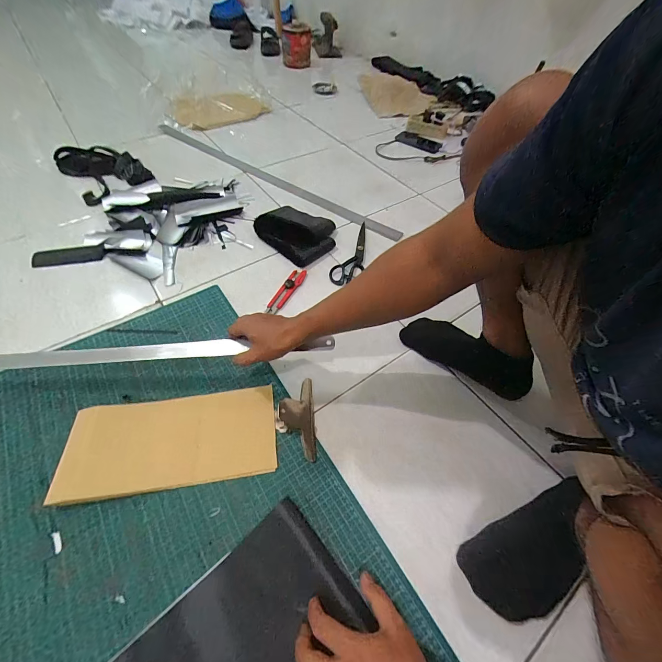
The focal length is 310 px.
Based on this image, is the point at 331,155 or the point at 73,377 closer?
the point at 73,377

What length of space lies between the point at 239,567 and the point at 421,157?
1.249m

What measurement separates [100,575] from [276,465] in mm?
251

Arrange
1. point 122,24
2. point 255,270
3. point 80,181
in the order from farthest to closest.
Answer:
point 122,24 > point 80,181 > point 255,270

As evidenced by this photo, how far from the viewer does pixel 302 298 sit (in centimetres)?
67.7

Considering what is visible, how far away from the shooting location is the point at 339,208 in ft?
2.941

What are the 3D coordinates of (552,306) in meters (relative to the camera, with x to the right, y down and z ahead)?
(0.257, -0.028, 0.354)

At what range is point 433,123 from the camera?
1215 mm

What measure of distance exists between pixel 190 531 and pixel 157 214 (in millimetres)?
761

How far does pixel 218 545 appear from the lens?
16.44 inches

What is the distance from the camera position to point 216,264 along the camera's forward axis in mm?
750

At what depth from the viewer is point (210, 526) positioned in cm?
43.2

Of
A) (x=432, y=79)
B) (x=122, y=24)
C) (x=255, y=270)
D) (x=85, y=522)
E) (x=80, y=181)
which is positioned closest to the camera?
(x=85, y=522)

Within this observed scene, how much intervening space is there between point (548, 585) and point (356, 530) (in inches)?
9.89

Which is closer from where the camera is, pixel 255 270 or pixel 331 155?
pixel 255 270

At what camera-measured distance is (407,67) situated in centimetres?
180.8

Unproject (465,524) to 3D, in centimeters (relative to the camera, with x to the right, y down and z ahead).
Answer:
(19.3, 27.8, 43.9)

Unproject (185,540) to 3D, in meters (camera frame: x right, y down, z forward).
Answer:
(-0.200, 0.287, 0.420)

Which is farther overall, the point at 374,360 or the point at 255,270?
the point at 255,270

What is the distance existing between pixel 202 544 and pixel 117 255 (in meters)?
0.655

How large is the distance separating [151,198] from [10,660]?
86.8 centimetres

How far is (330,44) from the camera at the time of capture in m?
2.000

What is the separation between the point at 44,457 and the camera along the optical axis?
0.471 metres
